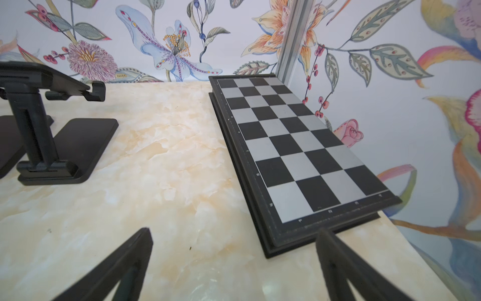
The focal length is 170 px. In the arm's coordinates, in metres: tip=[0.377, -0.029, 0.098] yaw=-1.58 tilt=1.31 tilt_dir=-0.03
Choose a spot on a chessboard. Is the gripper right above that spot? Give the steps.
Chessboard: pixel (293, 145)
Going straight down, the gripper lands at: (226, 281)
Gap right in the image ≈ 0.086 m
Gap up in the image ≈ 0.141 m
Image right, in the arm's axes = (cos(yaw), sin(yaw)) = (cos(-1.58), sin(-1.58)) = (-0.009, -1.000)
Image up, in the arm's axes = (-sin(yaw), cos(yaw)) = (1.000, -0.009)
Move = gap right * image right + gap up * image up = 0.086 * (-0.009, -1.000) + 0.141 * (1.000, -0.009) = (0.140, -0.087) m
Goal = tip + move = (0.377, -0.029) + (0.140, -0.087) = (0.517, -0.116) m
Length of the move = sqrt(0.140^2 + (-0.087)^2) = 0.165 m
Lined up (within 0.02 m)? 0.165 >= 0.02, so no
